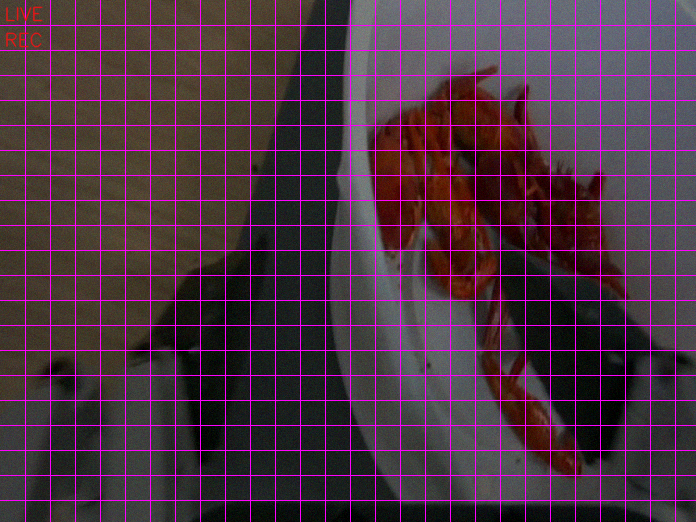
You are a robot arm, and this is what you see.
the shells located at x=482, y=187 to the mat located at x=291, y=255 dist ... 4.0 in
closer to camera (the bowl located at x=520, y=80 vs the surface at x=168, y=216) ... the surface at x=168, y=216
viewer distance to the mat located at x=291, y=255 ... 7.2 in
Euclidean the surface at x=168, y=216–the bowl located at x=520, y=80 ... 7.6 in
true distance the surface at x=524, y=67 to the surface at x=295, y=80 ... 5.1 in
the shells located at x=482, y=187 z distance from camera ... 7.6 in
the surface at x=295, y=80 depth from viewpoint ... 8.5 in
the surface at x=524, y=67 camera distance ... 8.0 in
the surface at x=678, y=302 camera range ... 7.5 in
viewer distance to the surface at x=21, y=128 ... 6.5 in
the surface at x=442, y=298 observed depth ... 7.3 in
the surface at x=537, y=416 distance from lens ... 6.8 in
